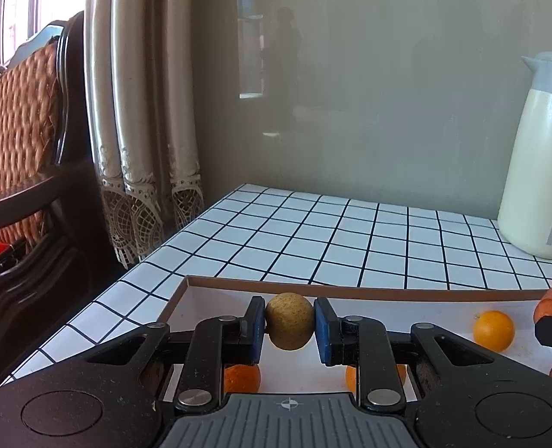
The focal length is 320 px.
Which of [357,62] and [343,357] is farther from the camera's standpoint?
[357,62]

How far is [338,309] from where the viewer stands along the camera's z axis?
0.234 metres

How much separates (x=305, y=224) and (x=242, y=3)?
0.398 m

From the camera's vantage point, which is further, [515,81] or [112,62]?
[112,62]

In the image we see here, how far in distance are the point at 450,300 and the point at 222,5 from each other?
0.568 metres

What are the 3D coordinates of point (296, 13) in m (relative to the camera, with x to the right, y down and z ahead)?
(0.030, -0.341, 0.441)

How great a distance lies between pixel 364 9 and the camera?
0.401 metres

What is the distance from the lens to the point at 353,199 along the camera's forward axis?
0.533 metres

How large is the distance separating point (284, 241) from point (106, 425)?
0.345 meters

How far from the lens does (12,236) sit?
24.47 inches

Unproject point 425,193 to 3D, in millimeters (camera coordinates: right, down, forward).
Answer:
(243, -50, 482)

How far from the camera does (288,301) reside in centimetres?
13.5

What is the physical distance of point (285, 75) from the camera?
0.492 meters

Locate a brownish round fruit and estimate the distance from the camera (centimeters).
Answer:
[290,320], 13.0 centimeters

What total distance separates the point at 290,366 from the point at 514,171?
0.372 m

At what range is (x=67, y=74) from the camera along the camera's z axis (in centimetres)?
48.9

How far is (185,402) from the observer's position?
0.194ft

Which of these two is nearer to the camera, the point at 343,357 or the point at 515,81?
the point at 343,357
